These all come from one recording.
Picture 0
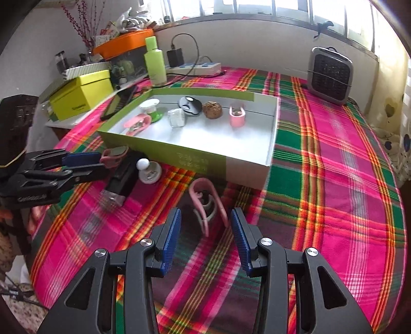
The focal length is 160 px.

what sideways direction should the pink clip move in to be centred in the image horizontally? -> right
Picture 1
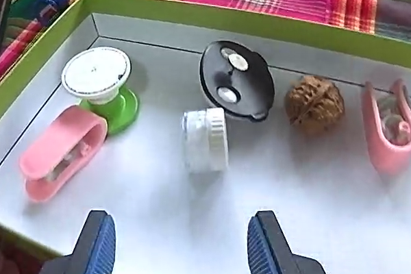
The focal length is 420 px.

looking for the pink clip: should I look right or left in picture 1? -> left
